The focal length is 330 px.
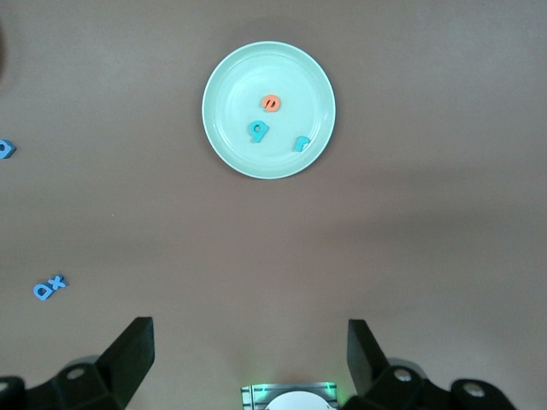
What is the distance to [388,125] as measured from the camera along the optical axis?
1.708ft

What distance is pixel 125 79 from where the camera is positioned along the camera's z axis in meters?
0.501

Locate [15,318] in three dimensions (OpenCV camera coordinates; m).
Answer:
(-0.497, 0.214, 0.626)

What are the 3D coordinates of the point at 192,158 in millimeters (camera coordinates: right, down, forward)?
(-135, -78, 537)

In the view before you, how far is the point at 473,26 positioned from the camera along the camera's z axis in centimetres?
47.9

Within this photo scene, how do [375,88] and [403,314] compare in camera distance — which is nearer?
[375,88]

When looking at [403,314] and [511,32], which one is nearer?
[511,32]

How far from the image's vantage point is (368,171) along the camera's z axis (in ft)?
1.778

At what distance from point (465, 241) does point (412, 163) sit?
17.6 centimetres

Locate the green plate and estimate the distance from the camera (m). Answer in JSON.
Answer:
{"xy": [232, 77], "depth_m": 0.492}

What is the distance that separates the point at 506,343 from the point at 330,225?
1.425 feet

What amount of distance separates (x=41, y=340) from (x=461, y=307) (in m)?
0.812

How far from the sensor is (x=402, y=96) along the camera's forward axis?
1.667 ft

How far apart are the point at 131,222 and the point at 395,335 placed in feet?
1.752

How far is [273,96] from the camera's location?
19.69 inches

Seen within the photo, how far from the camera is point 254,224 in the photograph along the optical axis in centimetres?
56.9

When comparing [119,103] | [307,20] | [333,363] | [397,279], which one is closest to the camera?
[307,20]

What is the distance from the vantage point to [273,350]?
0.649m
